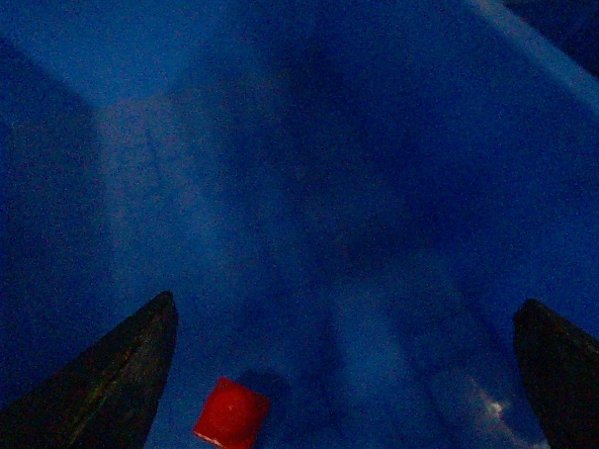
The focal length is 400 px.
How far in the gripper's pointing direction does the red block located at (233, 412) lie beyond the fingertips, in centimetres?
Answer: The red block located at (233, 412) is 4.7 cm ahead.
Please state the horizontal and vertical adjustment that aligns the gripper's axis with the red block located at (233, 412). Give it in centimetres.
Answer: 4.8 cm left and 11.7 cm down should do it.
